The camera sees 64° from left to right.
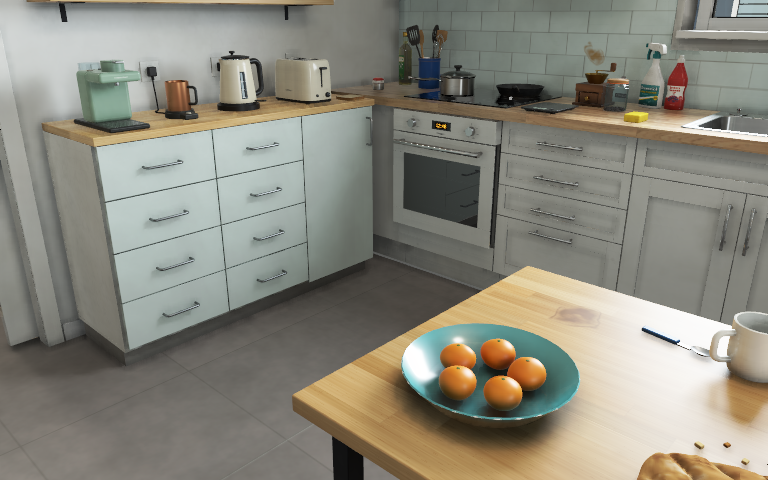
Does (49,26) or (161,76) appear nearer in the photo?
(49,26)

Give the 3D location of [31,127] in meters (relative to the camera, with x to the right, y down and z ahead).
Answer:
(-1.329, -0.424, 2.308)

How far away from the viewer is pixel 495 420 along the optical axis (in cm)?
82.1

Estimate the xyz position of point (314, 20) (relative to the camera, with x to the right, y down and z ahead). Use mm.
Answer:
(-359, -1134, 3163)

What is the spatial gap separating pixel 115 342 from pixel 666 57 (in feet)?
8.500

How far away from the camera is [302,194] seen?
9.137ft

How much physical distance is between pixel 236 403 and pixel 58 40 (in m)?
1.512

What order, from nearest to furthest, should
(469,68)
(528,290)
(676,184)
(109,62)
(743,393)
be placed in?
(743,393) < (528,290) < (109,62) < (676,184) < (469,68)

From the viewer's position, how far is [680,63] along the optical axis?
2554 millimetres

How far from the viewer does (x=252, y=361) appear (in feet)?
7.990

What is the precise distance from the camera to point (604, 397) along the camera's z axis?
930 millimetres

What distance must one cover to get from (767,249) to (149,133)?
218.2cm

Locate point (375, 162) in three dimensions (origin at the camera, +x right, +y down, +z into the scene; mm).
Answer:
(-45, -411, 3245)

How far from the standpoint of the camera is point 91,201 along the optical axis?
2183mm

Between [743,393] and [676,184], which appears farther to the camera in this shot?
[676,184]

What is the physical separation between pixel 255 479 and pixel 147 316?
858mm

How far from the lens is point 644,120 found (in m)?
2.335

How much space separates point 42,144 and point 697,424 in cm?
238.2

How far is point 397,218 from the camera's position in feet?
10.437

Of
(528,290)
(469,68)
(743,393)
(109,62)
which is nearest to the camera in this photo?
(743,393)

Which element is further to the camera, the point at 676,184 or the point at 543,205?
the point at 543,205

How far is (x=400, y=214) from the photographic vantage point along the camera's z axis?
10.364 ft

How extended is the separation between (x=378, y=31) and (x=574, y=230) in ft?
5.637
